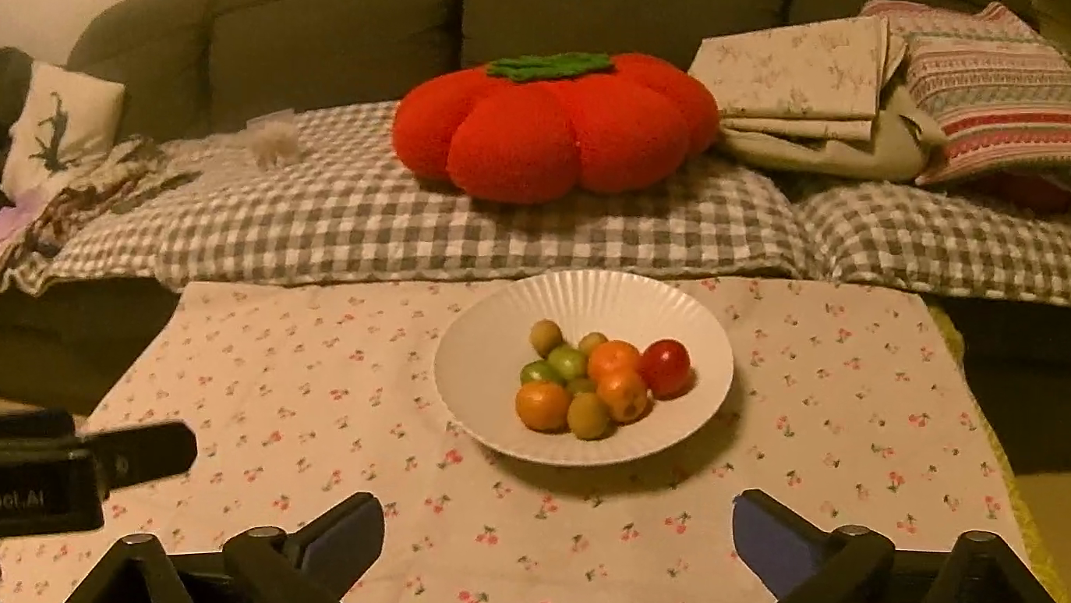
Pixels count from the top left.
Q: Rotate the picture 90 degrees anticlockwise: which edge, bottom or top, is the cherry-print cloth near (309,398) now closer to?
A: bottom
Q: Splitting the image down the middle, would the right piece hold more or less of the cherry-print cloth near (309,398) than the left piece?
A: less
